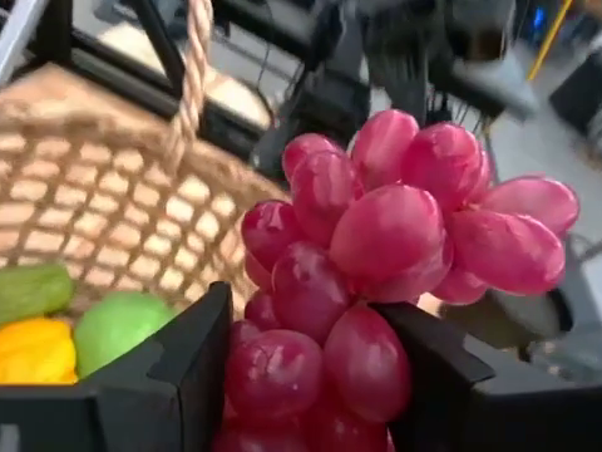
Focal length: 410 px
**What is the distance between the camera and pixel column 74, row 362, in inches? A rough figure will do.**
From where the picture was taken, pixel column 74, row 362 is about 9 inches away.

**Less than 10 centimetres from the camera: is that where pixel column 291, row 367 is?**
yep

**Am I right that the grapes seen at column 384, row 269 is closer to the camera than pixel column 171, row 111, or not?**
yep

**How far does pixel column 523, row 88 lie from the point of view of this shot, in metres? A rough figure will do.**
Relative to the camera, pixel column 523, row 88 sits at a depth of 0.85 metres.

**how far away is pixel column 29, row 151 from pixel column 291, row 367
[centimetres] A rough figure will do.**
The 3D distance between pixel column 291, row 367 and pixel column 29, row 151 comes to 21 centimetres.

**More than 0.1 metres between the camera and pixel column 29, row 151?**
yep

